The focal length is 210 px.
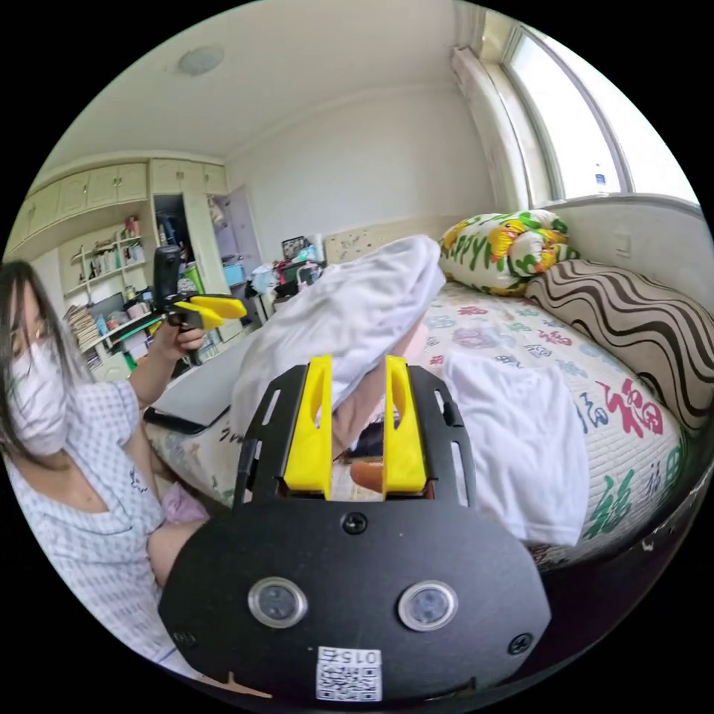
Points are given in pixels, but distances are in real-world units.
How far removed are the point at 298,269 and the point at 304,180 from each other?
1.274 metres

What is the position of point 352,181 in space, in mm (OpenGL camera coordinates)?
(-52, 2168, -1955)

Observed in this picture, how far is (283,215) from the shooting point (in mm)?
2334

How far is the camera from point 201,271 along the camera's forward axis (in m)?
2.142

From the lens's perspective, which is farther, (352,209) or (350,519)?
(352,209)

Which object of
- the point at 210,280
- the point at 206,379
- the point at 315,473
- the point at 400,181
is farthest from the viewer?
the point at 210,280

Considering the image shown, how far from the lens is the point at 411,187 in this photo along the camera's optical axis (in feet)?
6.061

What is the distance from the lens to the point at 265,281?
230.1cm

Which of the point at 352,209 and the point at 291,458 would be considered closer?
the point at 291,458

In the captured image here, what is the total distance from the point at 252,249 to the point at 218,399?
3.010 metres

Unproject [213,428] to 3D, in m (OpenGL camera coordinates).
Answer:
(-0.365, -0.166, -0.445)

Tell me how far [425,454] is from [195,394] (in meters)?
0.806

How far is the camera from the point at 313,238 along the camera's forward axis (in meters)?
2.386

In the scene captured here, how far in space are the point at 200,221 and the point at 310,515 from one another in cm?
342.7

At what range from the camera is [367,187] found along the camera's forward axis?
1969 mm

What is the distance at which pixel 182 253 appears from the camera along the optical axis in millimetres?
1905

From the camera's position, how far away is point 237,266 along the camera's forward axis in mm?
2715

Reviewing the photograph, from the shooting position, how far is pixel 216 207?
2.168m

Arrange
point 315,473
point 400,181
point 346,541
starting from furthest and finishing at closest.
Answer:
point 400,181 → point 315,473 → point 346,541

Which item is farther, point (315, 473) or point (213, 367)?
point (213, 367)

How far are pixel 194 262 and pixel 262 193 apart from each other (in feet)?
4.404

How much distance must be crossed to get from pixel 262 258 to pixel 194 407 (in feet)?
9.531

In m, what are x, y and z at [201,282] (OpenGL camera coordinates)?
(-2.040, 1.043, -2.189)
